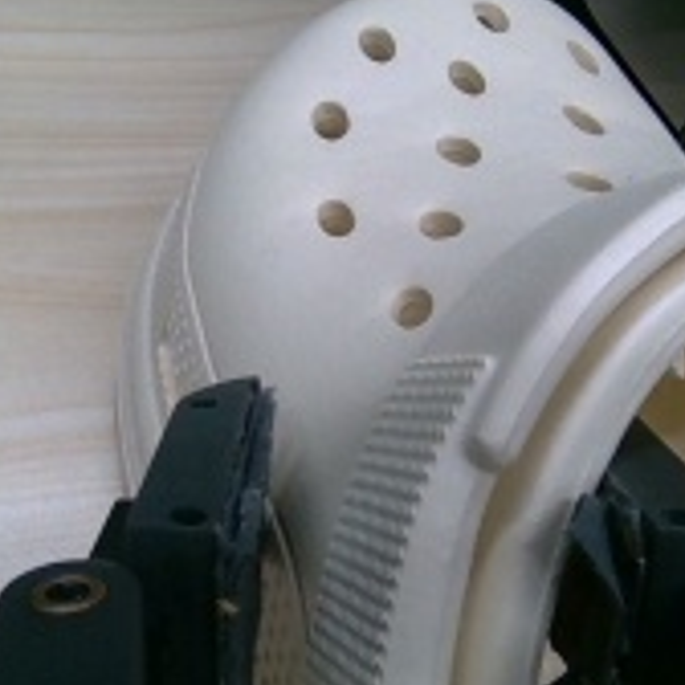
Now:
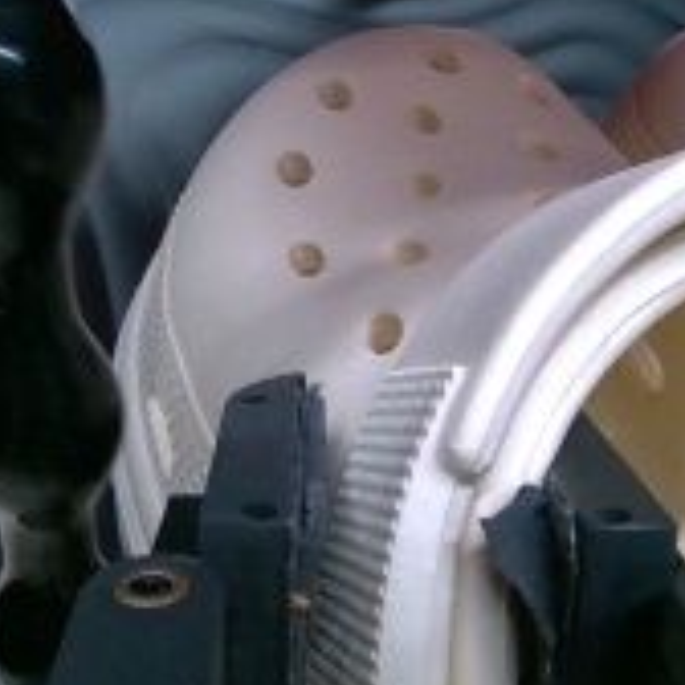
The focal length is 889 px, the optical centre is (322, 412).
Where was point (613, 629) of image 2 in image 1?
on the gripper
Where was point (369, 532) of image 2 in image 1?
moved
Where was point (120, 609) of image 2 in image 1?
on the gripper
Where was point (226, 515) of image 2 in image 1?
on the gripper
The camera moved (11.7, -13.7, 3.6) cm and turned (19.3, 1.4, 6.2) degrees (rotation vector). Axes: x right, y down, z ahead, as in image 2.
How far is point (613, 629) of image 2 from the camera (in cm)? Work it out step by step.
In image 1: it moves with the camera, so can't triangulate
Depth ≈ 7.3 cm
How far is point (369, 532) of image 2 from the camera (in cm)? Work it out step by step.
In image 1: it moved, so can't triangulate
Depth ≈ 8.3 cm
